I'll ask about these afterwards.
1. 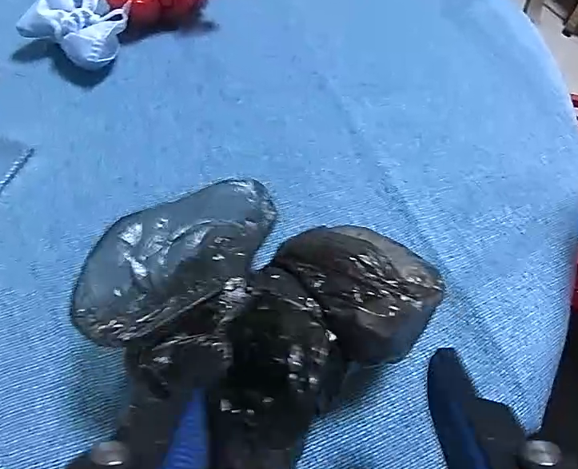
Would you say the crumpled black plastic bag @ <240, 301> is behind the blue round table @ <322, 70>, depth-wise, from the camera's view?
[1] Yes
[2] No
2
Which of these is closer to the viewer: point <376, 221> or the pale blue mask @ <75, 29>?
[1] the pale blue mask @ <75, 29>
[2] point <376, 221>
2
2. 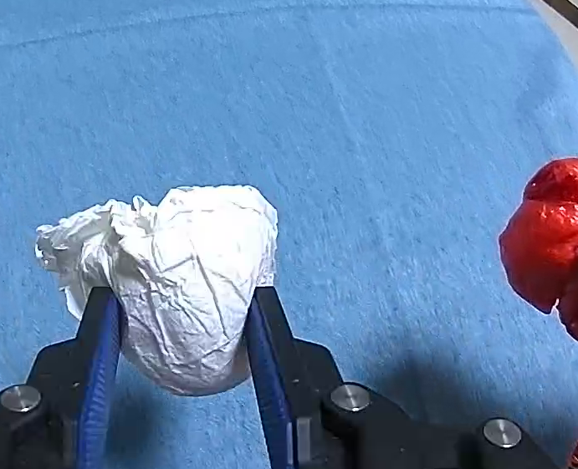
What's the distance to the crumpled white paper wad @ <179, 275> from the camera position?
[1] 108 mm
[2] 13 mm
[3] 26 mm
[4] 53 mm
1
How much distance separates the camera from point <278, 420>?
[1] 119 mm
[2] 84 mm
2
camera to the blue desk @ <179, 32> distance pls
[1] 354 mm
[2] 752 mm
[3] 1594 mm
1
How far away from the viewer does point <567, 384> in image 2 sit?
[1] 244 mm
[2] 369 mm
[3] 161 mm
1
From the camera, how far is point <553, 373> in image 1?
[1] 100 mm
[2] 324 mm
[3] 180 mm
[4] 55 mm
3
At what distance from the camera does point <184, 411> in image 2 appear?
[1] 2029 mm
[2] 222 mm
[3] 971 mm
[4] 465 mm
2
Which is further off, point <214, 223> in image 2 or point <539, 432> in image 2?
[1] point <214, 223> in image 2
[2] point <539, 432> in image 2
2
